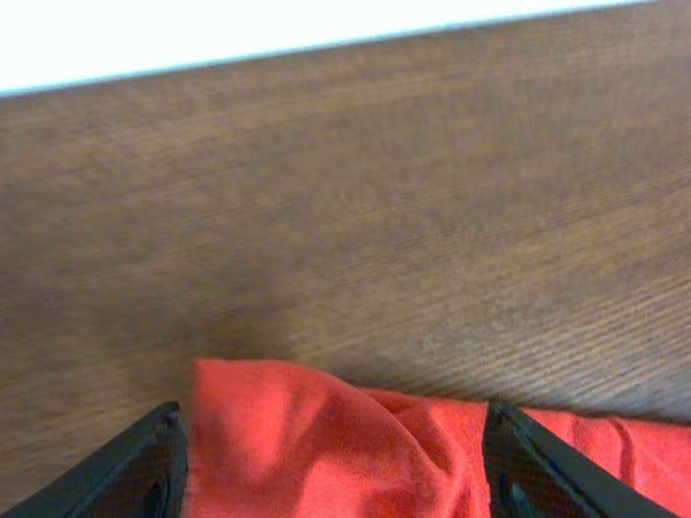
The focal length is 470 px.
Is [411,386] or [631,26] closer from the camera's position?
[411,386]

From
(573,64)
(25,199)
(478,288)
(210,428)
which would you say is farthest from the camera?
(573,64)

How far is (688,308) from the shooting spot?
172mm

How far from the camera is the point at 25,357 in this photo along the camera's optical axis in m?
0.121

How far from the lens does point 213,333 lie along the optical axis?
134 mm

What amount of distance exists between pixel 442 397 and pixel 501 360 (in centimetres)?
2.4

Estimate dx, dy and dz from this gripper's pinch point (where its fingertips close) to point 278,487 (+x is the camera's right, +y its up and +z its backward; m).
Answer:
(-0.014, -0.021, -0.016)

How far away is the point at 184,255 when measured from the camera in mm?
138

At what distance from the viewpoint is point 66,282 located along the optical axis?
0.129m

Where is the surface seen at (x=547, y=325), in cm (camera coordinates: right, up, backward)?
(6.8, -2.3, -15.8)

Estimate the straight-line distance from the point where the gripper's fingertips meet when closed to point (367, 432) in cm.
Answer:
2.3

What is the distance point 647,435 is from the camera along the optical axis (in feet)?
0.477

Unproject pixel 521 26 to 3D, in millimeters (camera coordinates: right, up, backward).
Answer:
(72, 95, -191)

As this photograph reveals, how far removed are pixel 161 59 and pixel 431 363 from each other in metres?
0.130

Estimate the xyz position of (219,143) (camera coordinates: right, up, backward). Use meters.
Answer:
(-0.040, 0.037, -0.149)

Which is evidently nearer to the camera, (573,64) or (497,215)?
(497,215)

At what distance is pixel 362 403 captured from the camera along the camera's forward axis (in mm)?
117

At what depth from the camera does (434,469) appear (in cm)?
11.5

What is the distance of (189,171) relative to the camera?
0.474 ft

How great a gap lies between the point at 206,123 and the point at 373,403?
0.101 m

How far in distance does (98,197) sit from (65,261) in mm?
21

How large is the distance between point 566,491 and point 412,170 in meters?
0.117

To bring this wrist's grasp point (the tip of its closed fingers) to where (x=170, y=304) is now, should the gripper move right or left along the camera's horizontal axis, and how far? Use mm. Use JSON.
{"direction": "left", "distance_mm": 48}

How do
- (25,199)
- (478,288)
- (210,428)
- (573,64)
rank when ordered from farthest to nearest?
(573,64) → (478,288) → (25,199) → (210,428)

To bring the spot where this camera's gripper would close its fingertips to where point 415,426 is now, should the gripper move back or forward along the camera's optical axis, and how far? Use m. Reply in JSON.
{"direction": "forward", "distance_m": 0.029}

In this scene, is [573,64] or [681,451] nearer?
[681,451]

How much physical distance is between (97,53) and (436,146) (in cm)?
11.4
